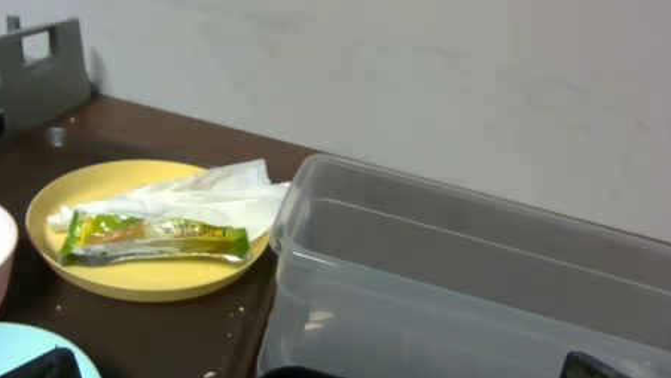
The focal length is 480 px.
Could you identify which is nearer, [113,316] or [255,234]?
[113,316]

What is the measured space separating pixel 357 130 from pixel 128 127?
0.894 ft

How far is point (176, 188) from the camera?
1.301ft

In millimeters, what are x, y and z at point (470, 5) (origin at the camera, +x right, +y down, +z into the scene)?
(143, -195, 531)

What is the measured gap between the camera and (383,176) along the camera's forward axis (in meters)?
0.35

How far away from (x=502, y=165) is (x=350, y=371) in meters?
0.39

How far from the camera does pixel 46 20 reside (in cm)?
59.6

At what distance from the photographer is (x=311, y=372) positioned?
0.26 metres

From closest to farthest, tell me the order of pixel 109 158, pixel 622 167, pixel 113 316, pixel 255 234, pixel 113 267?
pixel 113 316 < pixel 113 267 < pixel 255 234 < pixel 109 158 < pixel 622 167

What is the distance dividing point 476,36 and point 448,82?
5.6 cm

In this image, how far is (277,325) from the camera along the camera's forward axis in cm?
27.3

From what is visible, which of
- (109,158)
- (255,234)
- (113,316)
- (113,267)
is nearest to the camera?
(113,316)

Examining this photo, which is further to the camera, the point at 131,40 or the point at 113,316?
the point at 131,40

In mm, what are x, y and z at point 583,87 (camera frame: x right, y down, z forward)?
(273, -111, 549)

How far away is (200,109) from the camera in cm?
61.7

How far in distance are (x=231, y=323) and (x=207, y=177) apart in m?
0.14

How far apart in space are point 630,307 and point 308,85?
0.40m

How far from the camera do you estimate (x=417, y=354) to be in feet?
0.87

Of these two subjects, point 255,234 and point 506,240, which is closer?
point 506,240

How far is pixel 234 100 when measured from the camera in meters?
0.61

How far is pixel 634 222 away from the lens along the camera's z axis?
1.982 ft

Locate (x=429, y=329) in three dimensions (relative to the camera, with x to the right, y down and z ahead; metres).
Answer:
(0.049, 0.074, 0.251)

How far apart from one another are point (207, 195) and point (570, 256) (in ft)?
0.95
